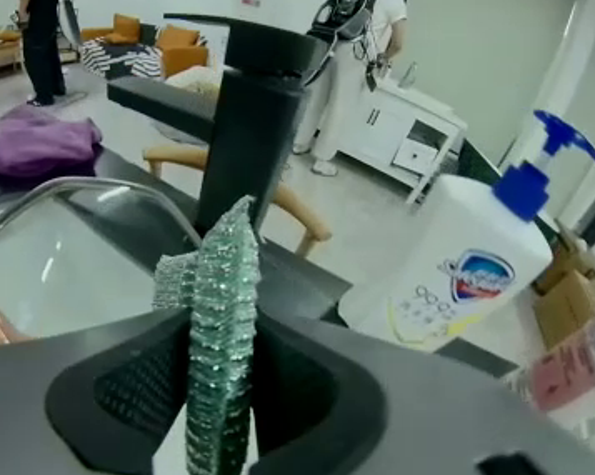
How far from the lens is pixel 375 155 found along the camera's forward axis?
200.1cm

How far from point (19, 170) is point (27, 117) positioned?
0.253 ft

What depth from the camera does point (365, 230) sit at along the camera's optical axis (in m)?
1.72

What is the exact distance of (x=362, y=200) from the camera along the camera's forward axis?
1936 millimetres

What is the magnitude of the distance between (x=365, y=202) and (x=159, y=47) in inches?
107.07

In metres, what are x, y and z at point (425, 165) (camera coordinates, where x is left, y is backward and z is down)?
(-1.045, -1.936, -0.526)

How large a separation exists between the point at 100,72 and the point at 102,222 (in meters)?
3.26

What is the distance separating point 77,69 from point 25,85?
83.4cm

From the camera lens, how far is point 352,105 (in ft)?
5.56

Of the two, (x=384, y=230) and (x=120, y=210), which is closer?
(x=120, y=210)

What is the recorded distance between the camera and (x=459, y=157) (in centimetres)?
200.3

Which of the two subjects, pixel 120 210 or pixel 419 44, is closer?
pixel 120 210

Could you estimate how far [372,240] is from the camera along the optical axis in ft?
5.53

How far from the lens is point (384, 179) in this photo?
2.31 metres

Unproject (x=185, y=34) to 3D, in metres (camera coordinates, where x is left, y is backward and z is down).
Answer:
(1.124, -1.966, -2.219)

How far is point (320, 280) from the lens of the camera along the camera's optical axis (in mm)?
231

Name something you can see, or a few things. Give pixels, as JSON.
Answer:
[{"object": "cloth", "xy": [224, 312]}, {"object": "lid", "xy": [52, 247]}]

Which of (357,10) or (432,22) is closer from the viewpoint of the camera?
(357,10)
